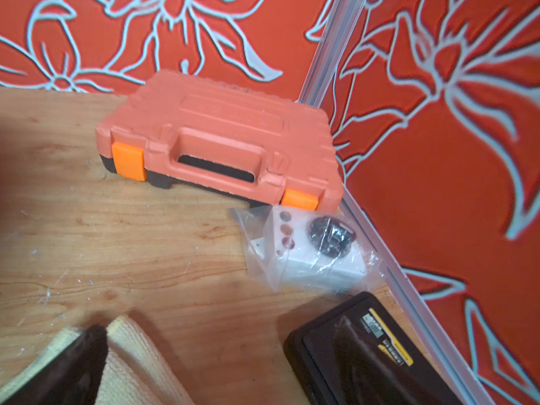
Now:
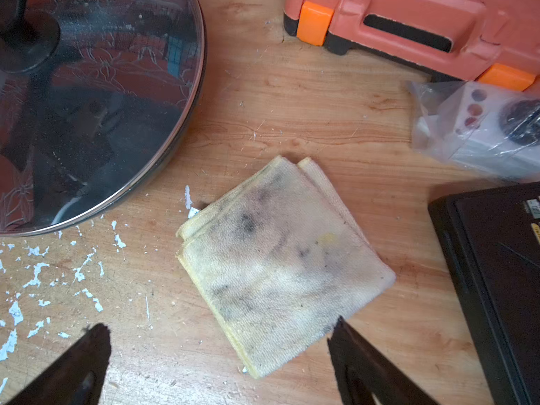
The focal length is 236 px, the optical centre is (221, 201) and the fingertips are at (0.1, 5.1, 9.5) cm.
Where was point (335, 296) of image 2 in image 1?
out of view
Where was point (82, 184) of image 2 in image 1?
out of view
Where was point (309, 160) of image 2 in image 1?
[122, 320]
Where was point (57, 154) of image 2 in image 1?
out of view
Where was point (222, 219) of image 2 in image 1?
out of view
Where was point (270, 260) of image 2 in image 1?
out of view
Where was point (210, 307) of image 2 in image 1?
out of view
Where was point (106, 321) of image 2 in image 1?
out of view
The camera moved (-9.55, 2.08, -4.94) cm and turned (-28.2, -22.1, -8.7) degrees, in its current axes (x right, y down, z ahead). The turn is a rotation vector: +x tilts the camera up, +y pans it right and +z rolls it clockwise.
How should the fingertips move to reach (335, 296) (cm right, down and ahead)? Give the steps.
Same point in image 1: out of view, so can't triangulate
Depth ≈ 21.8 cm
Right of the camera ≈ 10.6 cm
Down from the camera ≈ 8.2 cm
Offset = (right, down, depth) - fingertips = (10.6, 8.2, 21.8) - (0.1, 5.1, 9.5) = (10.5, 3.1, 12.3) cm
Between the fingers? no
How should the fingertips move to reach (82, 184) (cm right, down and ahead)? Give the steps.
Same point in image 1: out of view, so can't triangulate
Depth ≈ 20.2 cm
Right of the camera ≈ -11.9 cm
Down from the camera ≈ -1.3 cm
Offset = (right, down, depth) - fingertips = (-11.9, -1.3, 20.2) - (0.1, 5.1, 9.5) = (-12.0, -6.4, 10.7) cm
Between the fingers? no
